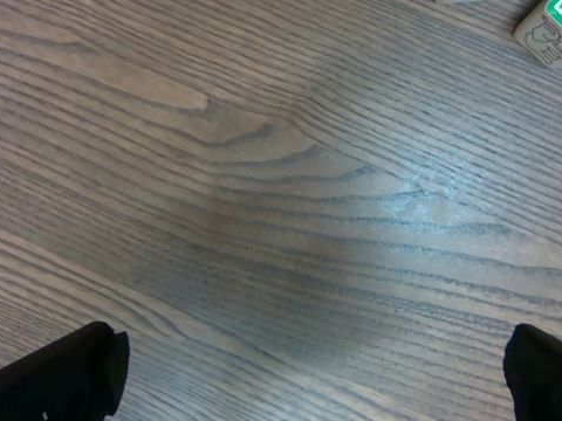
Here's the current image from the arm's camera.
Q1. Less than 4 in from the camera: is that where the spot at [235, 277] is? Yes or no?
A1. no

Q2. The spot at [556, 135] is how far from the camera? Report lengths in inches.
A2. 8.0

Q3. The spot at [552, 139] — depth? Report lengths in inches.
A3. 8.0

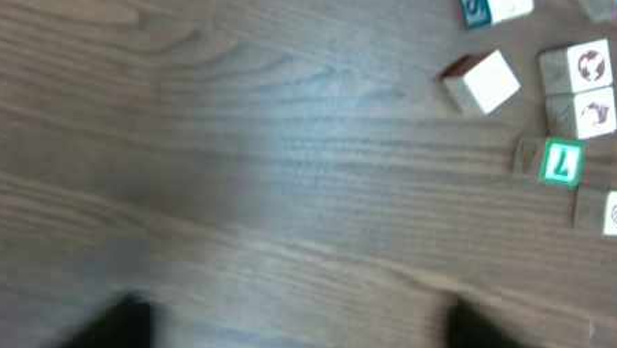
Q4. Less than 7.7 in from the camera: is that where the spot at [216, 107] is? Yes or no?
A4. no

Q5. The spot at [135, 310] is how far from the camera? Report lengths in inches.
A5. 3.4

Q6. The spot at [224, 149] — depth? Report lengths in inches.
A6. 11.7

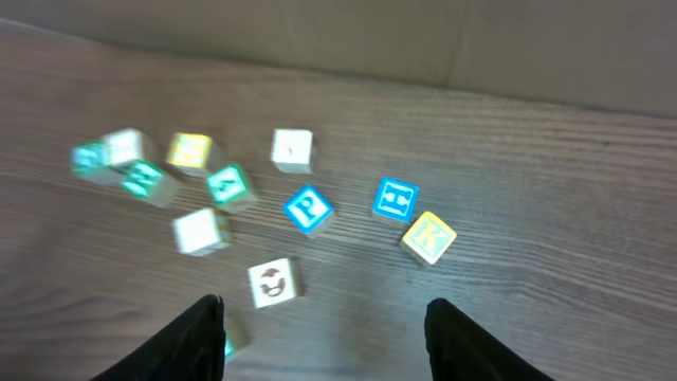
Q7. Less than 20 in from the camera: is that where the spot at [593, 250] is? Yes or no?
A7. yes

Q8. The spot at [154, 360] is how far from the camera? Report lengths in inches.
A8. 2.3

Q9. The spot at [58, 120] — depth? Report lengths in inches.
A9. 14.3

